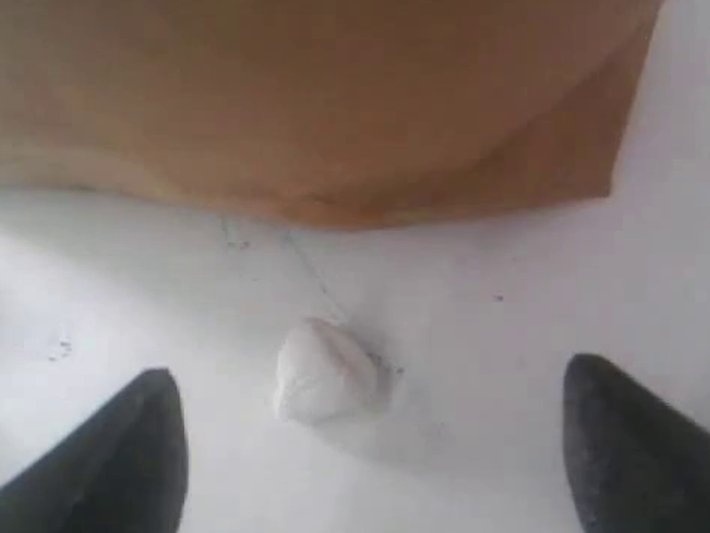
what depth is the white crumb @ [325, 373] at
around 17.0 centimeters

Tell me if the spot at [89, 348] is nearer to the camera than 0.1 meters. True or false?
false

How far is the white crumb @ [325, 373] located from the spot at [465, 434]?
around 3.5 centimeters

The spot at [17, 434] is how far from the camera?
around 17.7 centimeters

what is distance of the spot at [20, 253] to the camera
around 19.7 centimeters

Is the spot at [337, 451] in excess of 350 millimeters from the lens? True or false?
false

